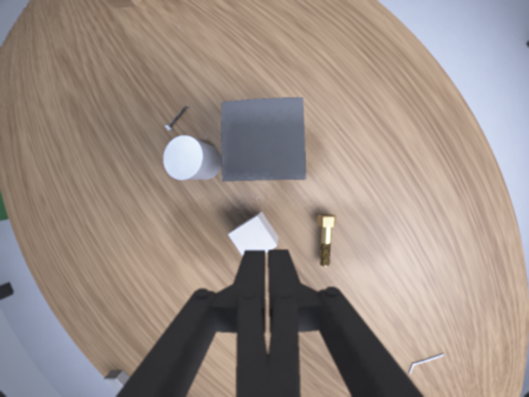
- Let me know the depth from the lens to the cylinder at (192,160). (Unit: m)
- The camera is 0.132 m from the cylinder at (192,160).
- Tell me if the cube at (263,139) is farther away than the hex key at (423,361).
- No.
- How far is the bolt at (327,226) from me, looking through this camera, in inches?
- Its depth is about 6.1 in.
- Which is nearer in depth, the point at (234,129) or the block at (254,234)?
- The point at (234,129).
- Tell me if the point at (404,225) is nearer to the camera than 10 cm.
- No.
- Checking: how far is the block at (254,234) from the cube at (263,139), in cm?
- Looks like 6.3 cm.
